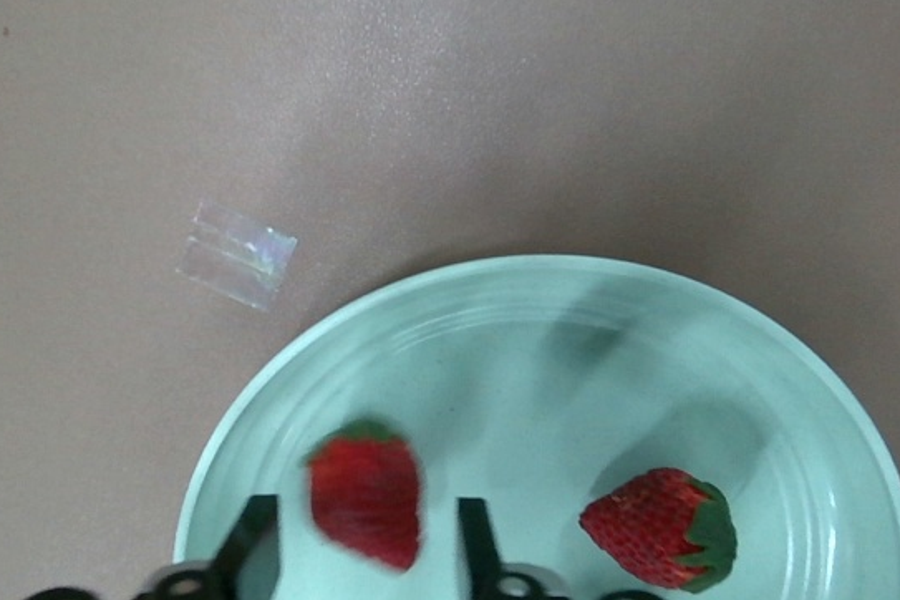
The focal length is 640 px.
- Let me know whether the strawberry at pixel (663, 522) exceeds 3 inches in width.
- No
